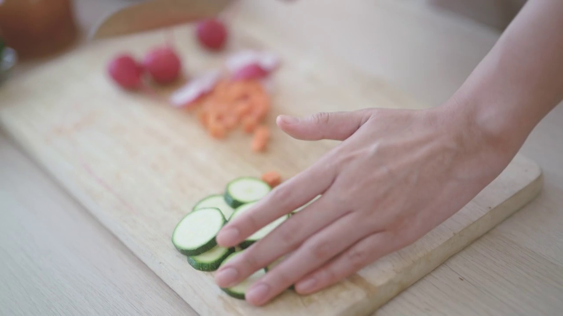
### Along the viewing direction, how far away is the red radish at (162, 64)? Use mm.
roughly 595 millimetres

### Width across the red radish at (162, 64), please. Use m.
roughly 0.030 metres

